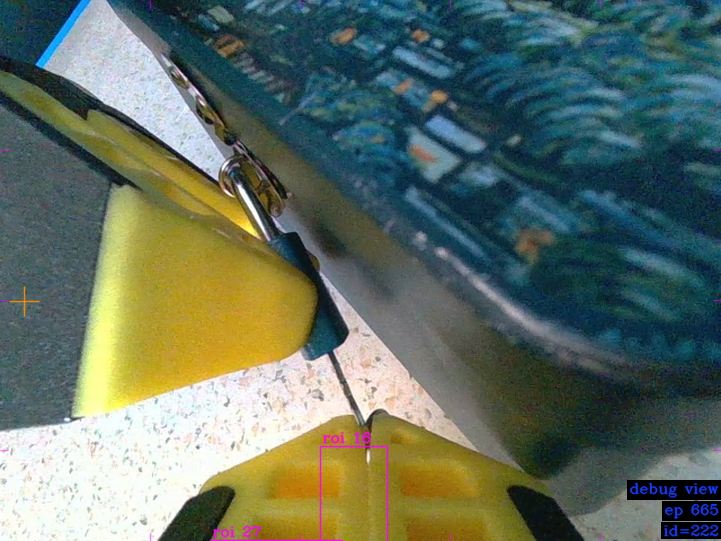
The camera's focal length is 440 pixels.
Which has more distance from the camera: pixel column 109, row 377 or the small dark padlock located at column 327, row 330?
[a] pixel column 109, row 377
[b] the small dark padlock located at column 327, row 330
[b]
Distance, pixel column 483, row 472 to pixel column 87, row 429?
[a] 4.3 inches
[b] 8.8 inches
[b]
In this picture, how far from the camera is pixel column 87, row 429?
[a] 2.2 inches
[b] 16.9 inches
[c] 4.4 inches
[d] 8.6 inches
[d]
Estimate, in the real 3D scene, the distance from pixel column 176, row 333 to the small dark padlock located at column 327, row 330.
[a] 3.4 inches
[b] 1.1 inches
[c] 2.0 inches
[b]
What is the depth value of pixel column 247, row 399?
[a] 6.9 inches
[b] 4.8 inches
[a]
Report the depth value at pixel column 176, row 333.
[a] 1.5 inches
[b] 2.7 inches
[b]
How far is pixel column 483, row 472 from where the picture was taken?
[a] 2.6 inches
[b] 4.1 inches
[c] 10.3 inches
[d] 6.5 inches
[a]
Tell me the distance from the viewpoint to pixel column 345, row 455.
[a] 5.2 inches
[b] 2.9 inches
[b]
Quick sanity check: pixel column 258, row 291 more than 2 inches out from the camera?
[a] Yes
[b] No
[a]
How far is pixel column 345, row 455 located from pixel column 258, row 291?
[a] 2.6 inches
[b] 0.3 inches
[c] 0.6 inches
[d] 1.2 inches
[d]
